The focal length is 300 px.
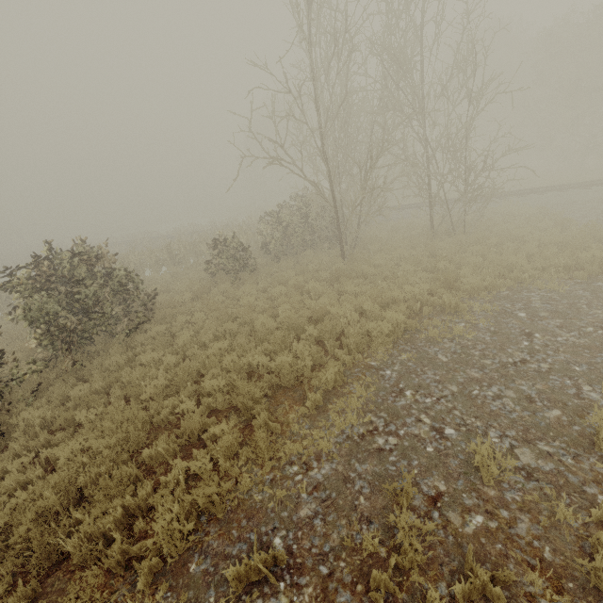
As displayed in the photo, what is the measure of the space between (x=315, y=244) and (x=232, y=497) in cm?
1437

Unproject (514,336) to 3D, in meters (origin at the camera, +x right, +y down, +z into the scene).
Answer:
(4.87, 0.81, 6.89)

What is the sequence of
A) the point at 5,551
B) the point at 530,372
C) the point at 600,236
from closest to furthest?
the point at 5,551, the point at 530,372, the point at 600,236

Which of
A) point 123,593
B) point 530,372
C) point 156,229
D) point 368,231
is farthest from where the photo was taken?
point 156,229

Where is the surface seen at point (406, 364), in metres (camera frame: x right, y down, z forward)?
(2.32, 1.38, 6.66)

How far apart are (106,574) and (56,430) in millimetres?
4161

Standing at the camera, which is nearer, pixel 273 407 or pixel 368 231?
pixel 273 407

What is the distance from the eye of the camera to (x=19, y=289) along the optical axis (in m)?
8.07

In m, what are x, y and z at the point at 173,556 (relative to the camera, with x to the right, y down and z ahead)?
(-1.57, 3.14, 3.72)

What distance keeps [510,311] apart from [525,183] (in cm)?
2587

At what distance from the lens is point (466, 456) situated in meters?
4.43

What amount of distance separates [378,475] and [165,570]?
2995 millimetres

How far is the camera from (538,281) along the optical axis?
8.94m

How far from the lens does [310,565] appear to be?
11.6 ft

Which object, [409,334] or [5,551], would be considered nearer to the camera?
[5,551]

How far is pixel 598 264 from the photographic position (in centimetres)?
925

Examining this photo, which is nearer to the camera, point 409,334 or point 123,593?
point 123,593

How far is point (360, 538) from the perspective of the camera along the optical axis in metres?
3.69

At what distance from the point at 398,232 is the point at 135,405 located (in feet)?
51.5

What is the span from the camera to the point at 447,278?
947 cm

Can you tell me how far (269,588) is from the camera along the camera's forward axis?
3393 millimetres

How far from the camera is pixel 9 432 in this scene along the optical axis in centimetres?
635
